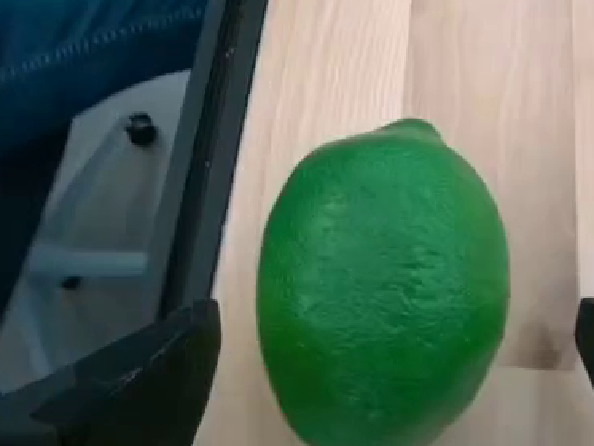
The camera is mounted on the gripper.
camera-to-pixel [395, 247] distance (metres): 0.086
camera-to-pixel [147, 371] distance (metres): 0.078
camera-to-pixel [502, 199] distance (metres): 0.130
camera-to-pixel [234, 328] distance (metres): 0.134
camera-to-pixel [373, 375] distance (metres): 0.087
